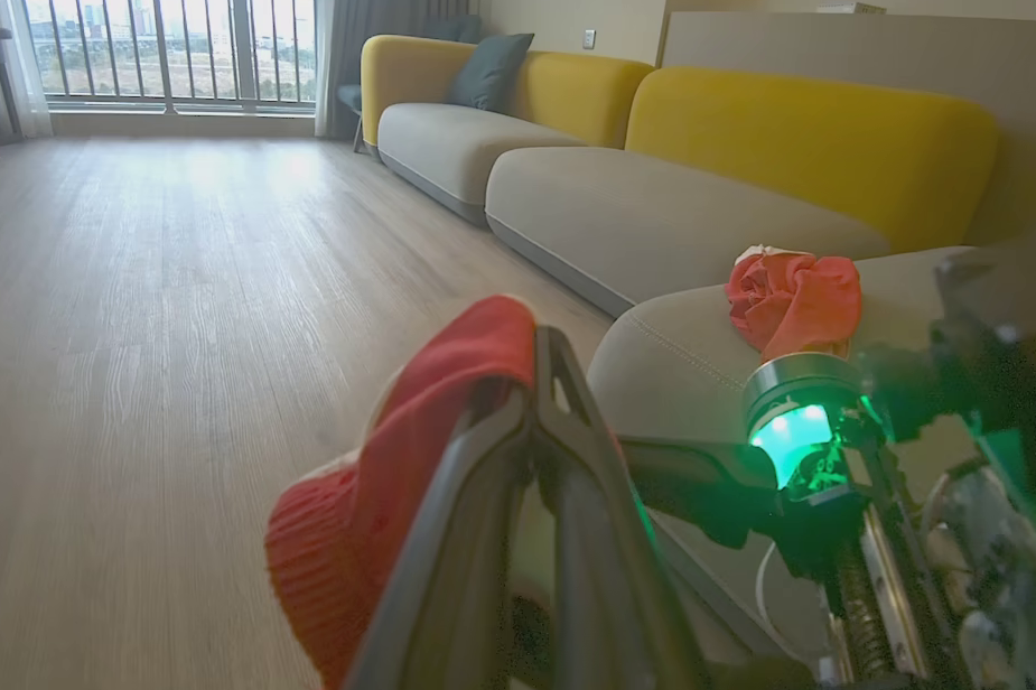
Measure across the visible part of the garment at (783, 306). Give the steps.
Physical size ≈ 14.4 cm
Opposite edges: (728, 298), (859, 318)
Apparent size = √((859 − 728)² + (318 − 298)²) = 133 px
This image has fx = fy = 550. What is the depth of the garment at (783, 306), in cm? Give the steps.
Distance = focal length × physical size ÷ apparent size = 550 × 14.4 ÷ 133 = 59.5 cm
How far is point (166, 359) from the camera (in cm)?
112.6
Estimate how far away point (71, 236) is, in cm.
164.9
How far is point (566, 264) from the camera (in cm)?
156.4
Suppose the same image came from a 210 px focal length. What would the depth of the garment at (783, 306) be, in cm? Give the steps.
Distance = focal length × physical size ÷ apparent size = 210 × 14.4 ÷ 133 = 22.7 cm
